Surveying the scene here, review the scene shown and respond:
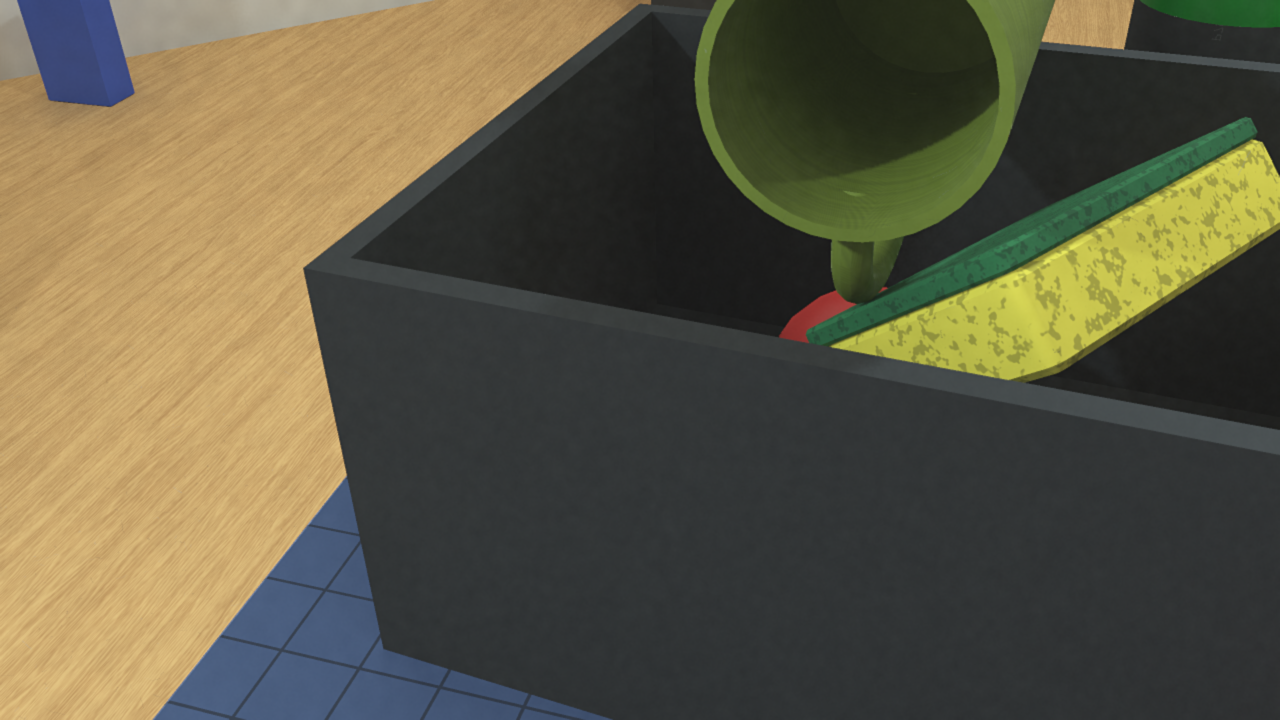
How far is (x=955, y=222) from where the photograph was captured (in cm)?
40.0

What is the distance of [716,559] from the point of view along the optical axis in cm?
25.5

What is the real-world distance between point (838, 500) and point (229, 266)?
87.31 inches

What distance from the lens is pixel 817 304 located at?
13.85 inches

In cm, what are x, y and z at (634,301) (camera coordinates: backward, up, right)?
(-44.0, 2.2, -0.2)

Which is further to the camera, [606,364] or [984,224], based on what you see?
[984,224]

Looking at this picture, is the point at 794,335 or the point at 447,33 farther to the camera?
the point at 447,33

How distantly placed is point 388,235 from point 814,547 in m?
0.120

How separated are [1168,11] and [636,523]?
299 millimetres

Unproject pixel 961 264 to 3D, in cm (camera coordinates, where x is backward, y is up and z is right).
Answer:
(-26.0, 2.1, 7.2)

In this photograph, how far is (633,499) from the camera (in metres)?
0.255

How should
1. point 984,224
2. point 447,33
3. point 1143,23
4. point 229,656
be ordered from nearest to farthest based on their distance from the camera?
1. point 229,656
2. point 984,224
3. point 1143,23
4. point 447,33

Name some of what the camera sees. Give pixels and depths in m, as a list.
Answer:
- sponge [1075,266]: 0.259 m

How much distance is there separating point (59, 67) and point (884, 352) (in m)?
3.184

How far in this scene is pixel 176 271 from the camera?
2.263m

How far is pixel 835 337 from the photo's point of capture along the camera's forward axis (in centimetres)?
30.0

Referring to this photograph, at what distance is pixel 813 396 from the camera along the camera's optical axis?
8.75 inches

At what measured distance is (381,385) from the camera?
265 mm
